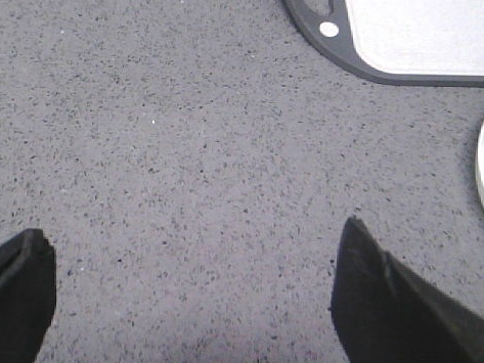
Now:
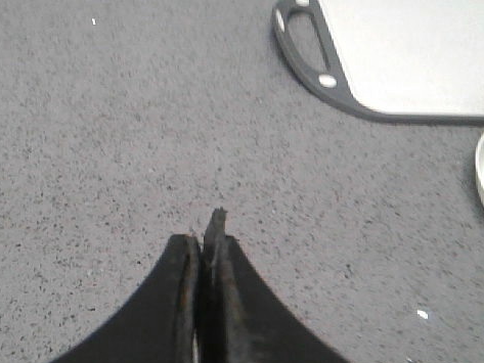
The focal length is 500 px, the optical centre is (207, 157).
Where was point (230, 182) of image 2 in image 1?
[216, 162]
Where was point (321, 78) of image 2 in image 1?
[322, 25]
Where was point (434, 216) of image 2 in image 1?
[426, 202]
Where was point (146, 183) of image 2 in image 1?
[127, 164]
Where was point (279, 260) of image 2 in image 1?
[263, 256]
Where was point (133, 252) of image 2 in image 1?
[113, 248]
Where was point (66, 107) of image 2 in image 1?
[36, 65]
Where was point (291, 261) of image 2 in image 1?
[274, 257]
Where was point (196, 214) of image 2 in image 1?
[179, 202]
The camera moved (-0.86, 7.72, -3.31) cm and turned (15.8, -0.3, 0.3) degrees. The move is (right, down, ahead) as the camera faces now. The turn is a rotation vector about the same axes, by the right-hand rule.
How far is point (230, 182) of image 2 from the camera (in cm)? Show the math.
Match in image 1: (216, 162)
Lens distortion: small
Without the rotation = (216, 162) rotated by (-15.8, 0.3, -0.3) degrees = (219, 304)
Parallax in y = 304 - 182 = 122 px
Pixels from centre = 304 - 157 = 147 px
Depth = (focal length * move down - pixels from centre * move ahead) / parallax = (500 * 7.72 - 147 * (-3.31)) / 122 = (3860 - (-486.57)) / 122 = 4346.57 / 122 = 35.6 cm
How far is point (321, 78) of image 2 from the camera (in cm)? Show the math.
Match in image 1: (322, 25)
Lens distortion: small
Without the rotation = (322, 25) rotated by (-15.8, 0.3, -0.3) degrees = (321, 165)
Parallax in y = 165 - 78 = 87 px
Pixels from centre = 165 - 157 = 8 px
Depth = (focal length * move down - pixels from centre * move ahead) / parallax = (500 * 7.72 - 8 * (-3.31)) / 87 = (3860 - (-26.48)) / 87 = 3886.48 / 87 = 44.7 cm
